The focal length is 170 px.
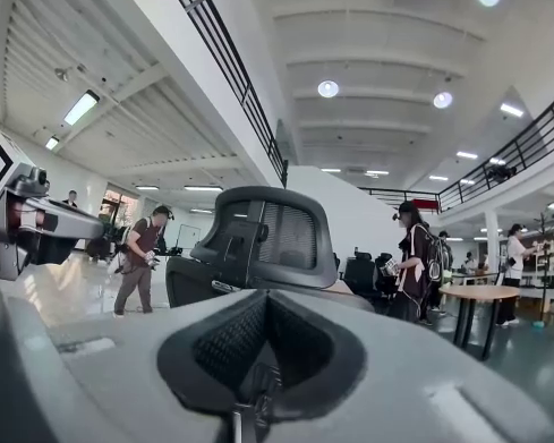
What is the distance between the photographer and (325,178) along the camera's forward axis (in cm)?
469.7

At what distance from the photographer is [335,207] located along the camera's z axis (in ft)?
14.537

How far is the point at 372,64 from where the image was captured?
3206 millimetres

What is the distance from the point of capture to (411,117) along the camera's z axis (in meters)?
4.491

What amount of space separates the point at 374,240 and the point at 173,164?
496.6cm

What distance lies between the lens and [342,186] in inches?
178.78

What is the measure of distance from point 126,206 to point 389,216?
8.421 m

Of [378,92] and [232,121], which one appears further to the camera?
[378,92]

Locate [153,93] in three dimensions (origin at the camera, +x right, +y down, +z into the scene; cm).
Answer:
(-146.7, -149.0, 139.7)

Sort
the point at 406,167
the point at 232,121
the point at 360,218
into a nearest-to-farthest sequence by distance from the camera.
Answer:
the point at 232,121
the point at 360,218
the point at 406,167

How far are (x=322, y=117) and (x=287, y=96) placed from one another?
2037mm

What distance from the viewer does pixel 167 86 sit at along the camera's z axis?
1340 millimetres

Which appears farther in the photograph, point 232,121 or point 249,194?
point 232,121

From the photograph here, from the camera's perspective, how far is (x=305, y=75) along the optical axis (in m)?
3.978

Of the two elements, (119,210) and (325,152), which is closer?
(119,210)

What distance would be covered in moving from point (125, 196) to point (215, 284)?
276.86 inches

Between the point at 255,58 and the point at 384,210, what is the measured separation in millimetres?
4699

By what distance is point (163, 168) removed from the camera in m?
3.136

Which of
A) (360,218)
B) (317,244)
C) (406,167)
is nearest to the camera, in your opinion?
(317,244)

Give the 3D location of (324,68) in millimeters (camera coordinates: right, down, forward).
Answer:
(1424, -4293, 3662)

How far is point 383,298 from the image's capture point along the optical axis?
306.0 cm

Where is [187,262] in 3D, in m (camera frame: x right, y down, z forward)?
(-0.198, 0.095, 0.352)

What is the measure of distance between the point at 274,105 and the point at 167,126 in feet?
9.866
